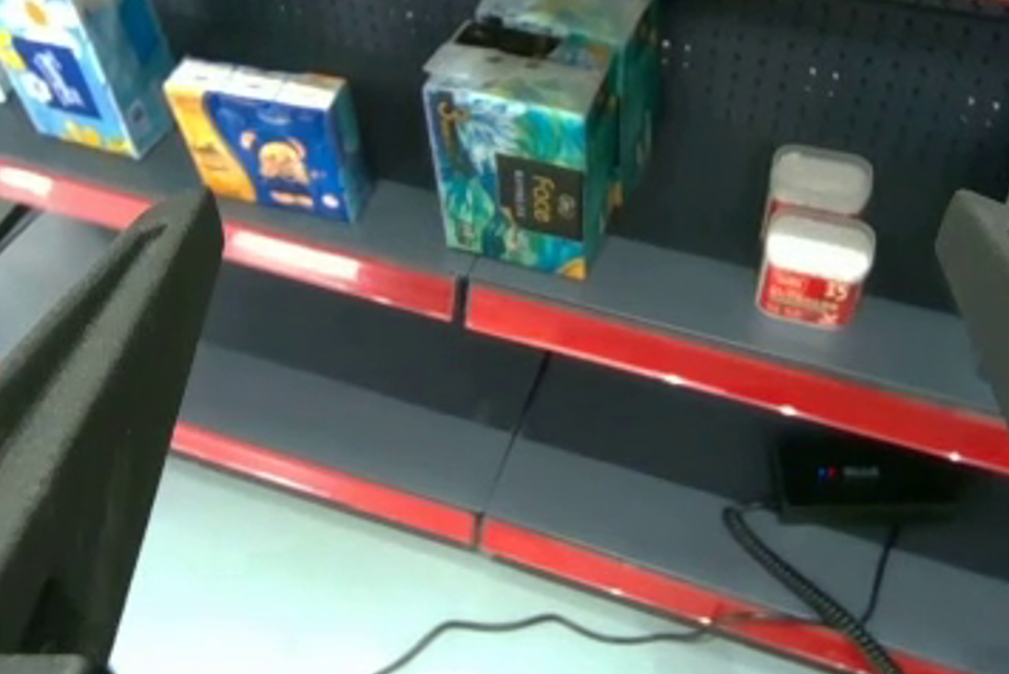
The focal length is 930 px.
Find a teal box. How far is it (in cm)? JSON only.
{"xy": [66, 15], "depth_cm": 80.4}
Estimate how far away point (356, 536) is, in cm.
119.8
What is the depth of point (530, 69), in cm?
71.1
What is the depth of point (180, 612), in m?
1.157
